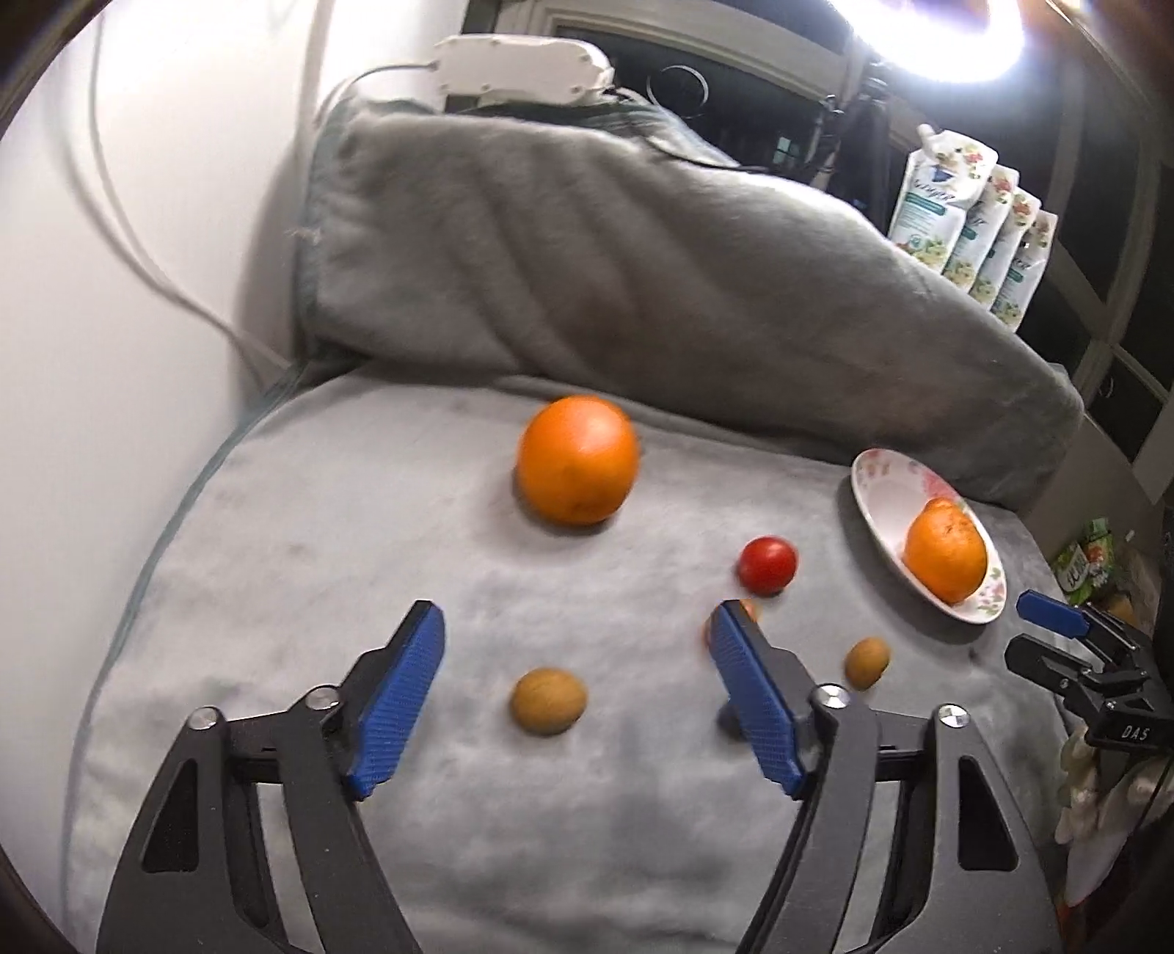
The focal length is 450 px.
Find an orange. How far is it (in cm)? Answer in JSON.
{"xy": [580, 448], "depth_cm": 21.6}
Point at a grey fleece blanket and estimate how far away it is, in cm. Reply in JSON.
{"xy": [748, 303], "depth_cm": 26.3}
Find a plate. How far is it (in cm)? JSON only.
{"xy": [894, 488], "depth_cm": 32.1}
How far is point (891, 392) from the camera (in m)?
0.29
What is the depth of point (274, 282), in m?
0.24
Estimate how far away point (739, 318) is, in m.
0.27
